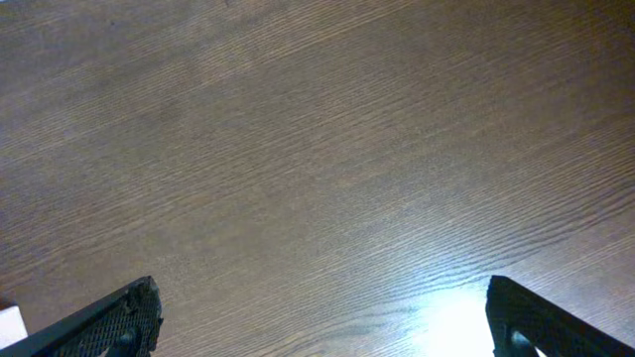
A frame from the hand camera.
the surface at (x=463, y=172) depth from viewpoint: 31 cm
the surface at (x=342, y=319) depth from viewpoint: 30 cm
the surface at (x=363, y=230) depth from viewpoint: 31 cm
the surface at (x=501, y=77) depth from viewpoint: 32 cm
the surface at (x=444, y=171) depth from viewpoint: 31 cm
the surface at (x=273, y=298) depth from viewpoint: 30 cm
